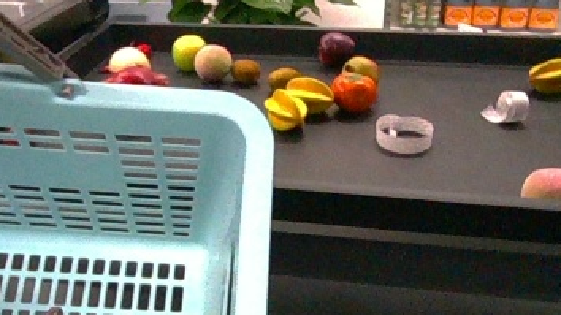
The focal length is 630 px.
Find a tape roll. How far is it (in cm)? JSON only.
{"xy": [408, 135], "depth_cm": 111.6}
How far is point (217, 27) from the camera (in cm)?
151.5
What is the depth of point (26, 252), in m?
0.504
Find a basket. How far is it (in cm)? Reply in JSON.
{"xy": [114, 204], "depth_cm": 47.0}
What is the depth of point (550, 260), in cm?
72.5
